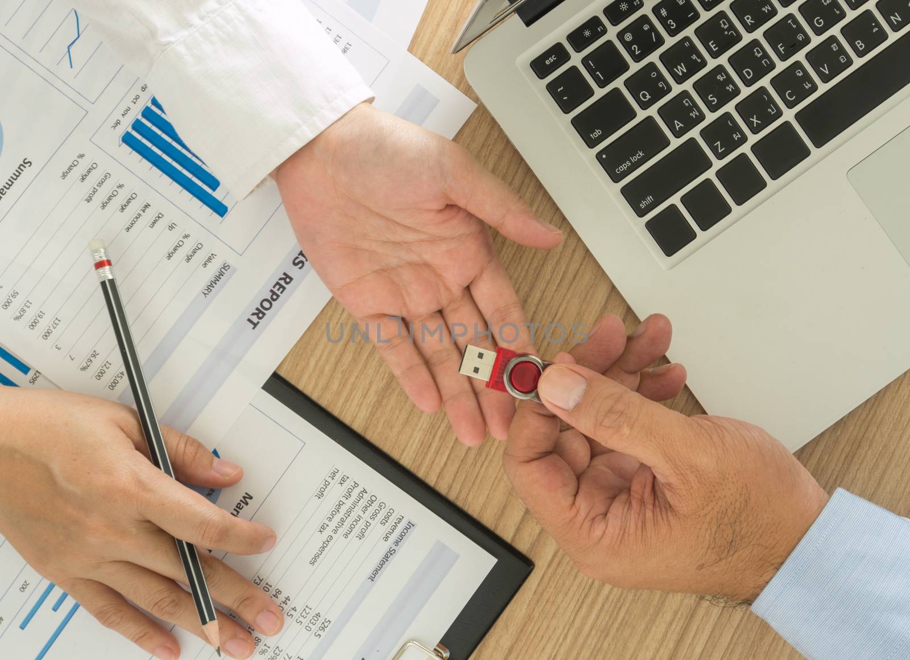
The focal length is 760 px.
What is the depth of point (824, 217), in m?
0.370
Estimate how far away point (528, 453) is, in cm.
36.3
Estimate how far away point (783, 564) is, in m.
0.354
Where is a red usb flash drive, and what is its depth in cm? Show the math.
Location: (504, 370)
Opposite edges: (462, 358), (539, 380)
Span in the image = √((539 − 462)² + (380 − 358)²) = 80 px
Physical span ≈ 3.6 cm
Depth = focal length × physical span / span in the image = 760 × 3.6 / 80 = 34.2 cm
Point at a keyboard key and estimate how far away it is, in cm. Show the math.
Location: (666, 177)
Opposite edges: (629, 205), (703, 150)
Span in the image = √((703 − 629)² + (205 − 150)²) = 92 px
Physical span ≈ 4.5 cm
Depth = focal length × physical span / span in the image = 760 × 4.5 / 92 = 37.2 cm
